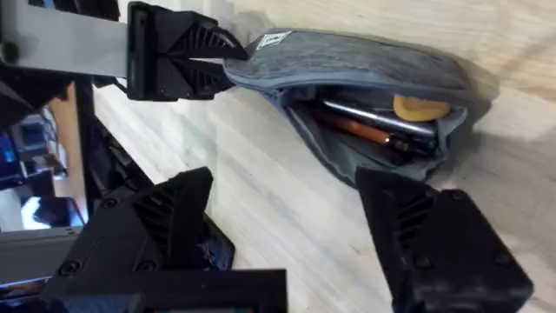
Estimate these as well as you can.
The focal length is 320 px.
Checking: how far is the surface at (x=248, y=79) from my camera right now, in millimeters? 277 mm
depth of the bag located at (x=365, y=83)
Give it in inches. 7.7 in
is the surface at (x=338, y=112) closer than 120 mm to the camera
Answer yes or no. No
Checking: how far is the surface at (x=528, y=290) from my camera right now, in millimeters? 96 mm
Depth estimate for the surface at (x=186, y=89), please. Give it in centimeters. 32.6 cm
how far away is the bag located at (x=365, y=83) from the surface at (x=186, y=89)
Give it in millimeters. 200 mm
